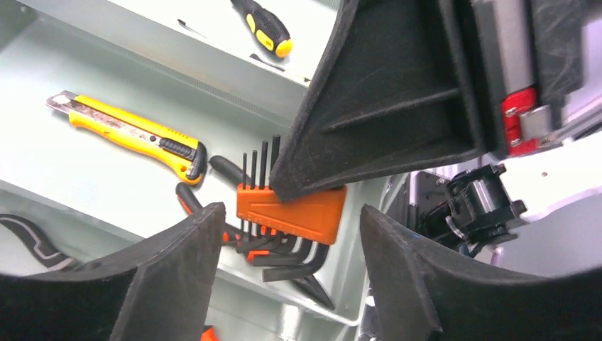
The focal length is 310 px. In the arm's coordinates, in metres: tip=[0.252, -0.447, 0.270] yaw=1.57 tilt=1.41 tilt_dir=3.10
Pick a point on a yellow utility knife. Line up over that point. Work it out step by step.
Yellow utility knife: at (140, 135)
Spot straight below the gripper: (290, 209)
Gap right in the image: about -0.111 m
Gap up in the image: about 0.102 m
Image right, in the arm's axes = (cos(yaw), sin(yaw)) = (cos(1.57), sin(1.57)) = (0.001, 1.000)
Image up, in the arm's axes = (-sin(yaw), cos(yaw)) = (-1.000, 0.001)
Move = gap right * image right + gap up * image up = -0.111 * (0.001, 1.000) + 0.102 * (-1.000, 0.001) = (-0.102, -0.111) m
New position = tip + move = (0.252, -0.447) + (-0.102, -0.111) = (0.150, -0.558) m
Length of the move = sqrt((-0.102)^2 + (-0.111)^2) = 0.151 m
Lined up before moving (within 0.02 m)? 0.151 >= 0.02, so no
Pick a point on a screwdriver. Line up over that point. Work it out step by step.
Screwdriver: at (268, 28)
Spot straight below the gripper: (290, 209)
Gap right in the image: about -0.015 m
Gap up in the image: about 0.178 m
Image right, in the arm's axes = (cos(yaw), sin(yaw)) = (cos(1.57), sin(1.57)) = (0.001, 1.000)
Image up, in the arm's axes = (-sin(yaw), cos(yaw)) = (-1.000, 0.001)
Move = gap right * image right + gap up * image up = -0.015 * (0.001, 1.000) + 0.178 * (-1.000, 0.001) = (-0.178, -0.015) m
New position = tip + move = (0.252, -0.447) + (-0.178, -0.015) = (0.074, -0.462) m
Length of the move = sqrt((-0.178)^2 + (-0.015)^2) = 0.179 m
Lined up before moving (within 0.02 m)? 0.179 >= 0.02, so no
